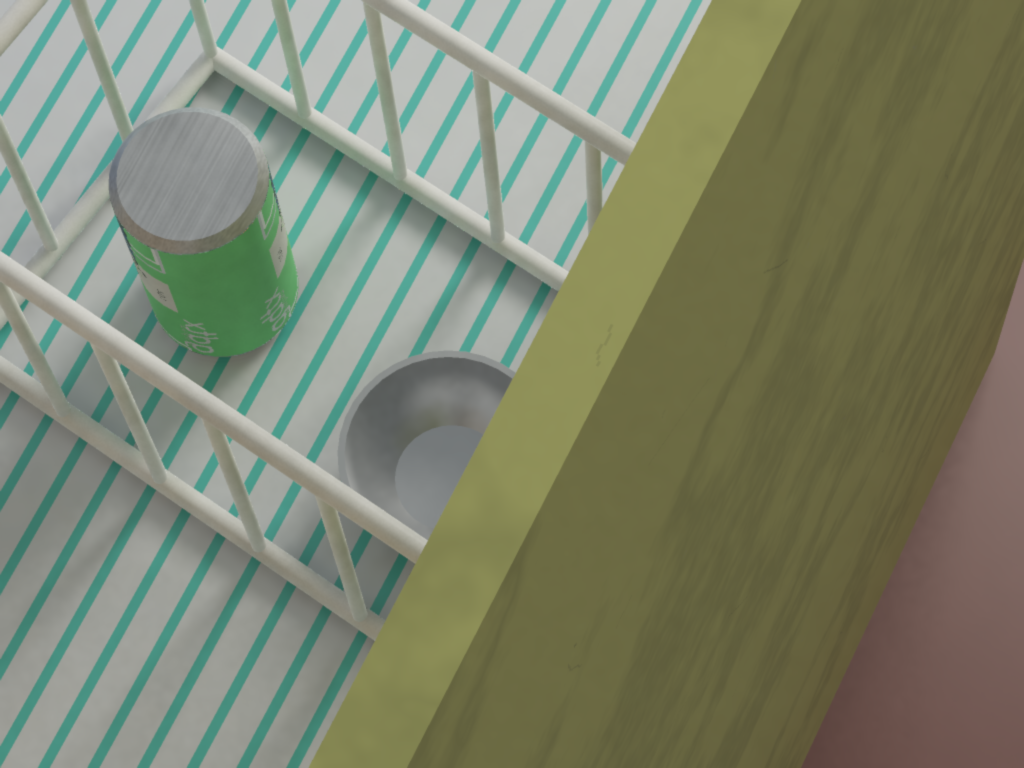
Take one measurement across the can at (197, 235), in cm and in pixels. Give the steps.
Real span ≈ 6.4 cm
Endpoints: (132, 257), (279, 208)
Span in pixels = √((279 - 132)² + (257 - 208)²) = 155 px
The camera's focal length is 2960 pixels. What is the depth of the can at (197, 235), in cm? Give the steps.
Depth = focal length · real span / span in pixels = 2960 · 6.4 / 155 = 122.2 cm
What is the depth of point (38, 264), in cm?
131.7
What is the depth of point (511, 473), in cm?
68.8
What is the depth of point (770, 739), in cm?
174.3
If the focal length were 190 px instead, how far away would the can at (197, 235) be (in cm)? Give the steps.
Depth = focal length · real span / span in pixels = 190 · 6.4 / 155 = 7.8 cm
